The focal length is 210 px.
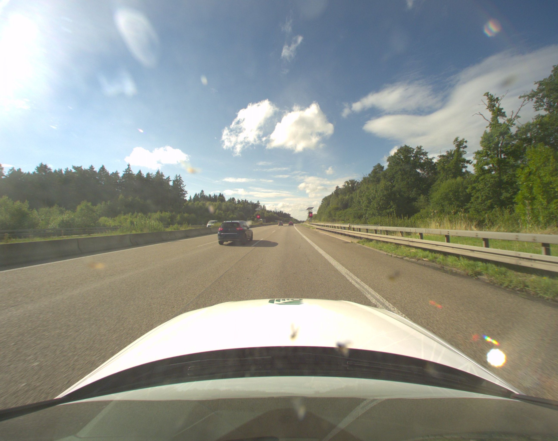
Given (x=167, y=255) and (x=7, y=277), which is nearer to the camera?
(x=7, y=277)

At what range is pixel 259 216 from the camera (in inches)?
3110

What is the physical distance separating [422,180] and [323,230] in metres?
61.6

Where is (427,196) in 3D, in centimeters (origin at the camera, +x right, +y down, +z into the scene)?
(4582, -721, 6639)

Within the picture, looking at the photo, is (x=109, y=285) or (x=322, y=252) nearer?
(x=109, y=285)

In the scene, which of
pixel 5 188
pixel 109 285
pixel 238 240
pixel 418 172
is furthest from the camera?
pixel 5 188

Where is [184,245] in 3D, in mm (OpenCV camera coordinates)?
(-6777, 1770, 14341)

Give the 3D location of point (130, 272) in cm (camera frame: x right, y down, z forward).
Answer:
(-473, 165, 650)

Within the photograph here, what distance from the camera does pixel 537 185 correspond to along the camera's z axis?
1111 centimetres

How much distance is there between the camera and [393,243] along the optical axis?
33.2ft

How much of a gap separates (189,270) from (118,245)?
9.91 meters

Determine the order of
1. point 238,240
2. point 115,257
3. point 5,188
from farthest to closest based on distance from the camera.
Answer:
point 5,188, point 238,240, point 115,257

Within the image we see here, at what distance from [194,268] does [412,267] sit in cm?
723

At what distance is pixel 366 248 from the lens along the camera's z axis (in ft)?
37.8

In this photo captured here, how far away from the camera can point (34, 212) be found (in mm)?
29501

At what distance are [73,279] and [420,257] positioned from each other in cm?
1125

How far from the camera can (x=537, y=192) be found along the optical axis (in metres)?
11.0

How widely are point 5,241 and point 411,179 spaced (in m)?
84.8

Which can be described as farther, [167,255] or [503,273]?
[167,255]

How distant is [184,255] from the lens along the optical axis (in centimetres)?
979

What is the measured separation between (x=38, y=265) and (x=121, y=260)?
261 centimetres

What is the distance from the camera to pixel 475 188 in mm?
39340

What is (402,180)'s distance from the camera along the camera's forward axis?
241 ft
